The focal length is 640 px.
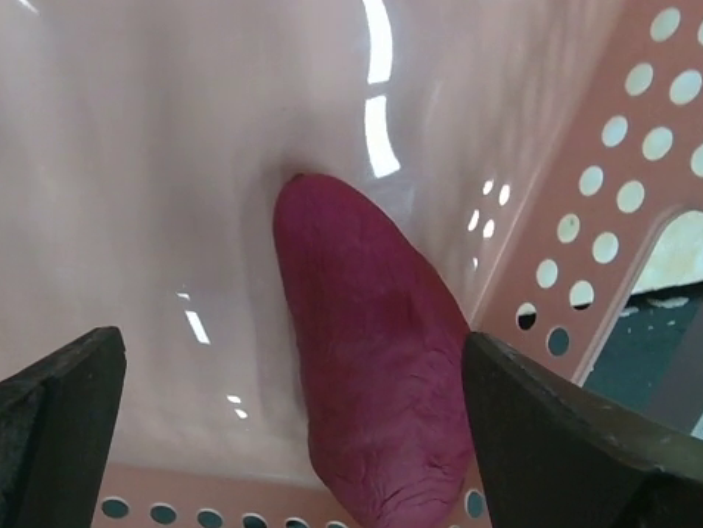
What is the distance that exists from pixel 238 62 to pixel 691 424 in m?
0.139

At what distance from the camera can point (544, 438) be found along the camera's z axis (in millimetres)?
102

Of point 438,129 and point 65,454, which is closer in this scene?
point 65,454

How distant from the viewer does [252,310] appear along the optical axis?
19.4cm

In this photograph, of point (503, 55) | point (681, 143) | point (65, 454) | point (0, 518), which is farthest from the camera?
point (503, 55)

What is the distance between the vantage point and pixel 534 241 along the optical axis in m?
0.202

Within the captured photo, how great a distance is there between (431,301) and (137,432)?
0.104 meters

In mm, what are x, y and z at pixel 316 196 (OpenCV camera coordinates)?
(-10, -18, 169)

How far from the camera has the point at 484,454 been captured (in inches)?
5.18

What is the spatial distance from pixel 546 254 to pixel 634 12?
0.072 meters

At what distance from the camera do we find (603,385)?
0.820 feet

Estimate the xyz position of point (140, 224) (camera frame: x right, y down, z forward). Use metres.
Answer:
(-0.060, -0.011, 0.175)

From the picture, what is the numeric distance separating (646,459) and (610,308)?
101mm

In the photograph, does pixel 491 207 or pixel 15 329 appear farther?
pixel 491 207

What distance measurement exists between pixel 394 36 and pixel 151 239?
0.289 ft

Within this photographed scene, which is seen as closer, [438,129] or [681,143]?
[681,143]

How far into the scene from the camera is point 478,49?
18.4 cm

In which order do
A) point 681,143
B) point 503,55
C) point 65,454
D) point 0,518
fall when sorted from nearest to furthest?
1. point 0,518
2. point 65,454
3. point 681,143
4. point 503,55

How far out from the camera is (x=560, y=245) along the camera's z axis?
0.632ft

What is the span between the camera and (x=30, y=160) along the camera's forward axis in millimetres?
160

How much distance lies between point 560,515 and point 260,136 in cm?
12.1

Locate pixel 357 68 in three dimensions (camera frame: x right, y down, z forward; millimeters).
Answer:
(1, -54, 176)

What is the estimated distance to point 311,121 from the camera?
0.178 meters
